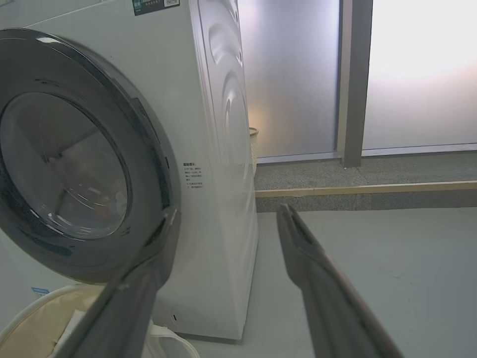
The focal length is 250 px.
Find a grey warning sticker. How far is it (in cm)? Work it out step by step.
Position in the image: (193, 177)
Edges: (191, 162), (194, 188)
Size in pixels = sqrt((194 - 191)^2 + (188 - 162)^2) = 26 px
Real size ≈ 4.8 cm
Distance = focal length * real size / size in pixels = 250 * 4.8 / 26 = 46.2 cm
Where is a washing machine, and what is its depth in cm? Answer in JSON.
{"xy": [85, 90], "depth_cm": 39.7}
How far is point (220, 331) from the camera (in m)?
0.587
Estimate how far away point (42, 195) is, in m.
0.568
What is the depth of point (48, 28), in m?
0.384
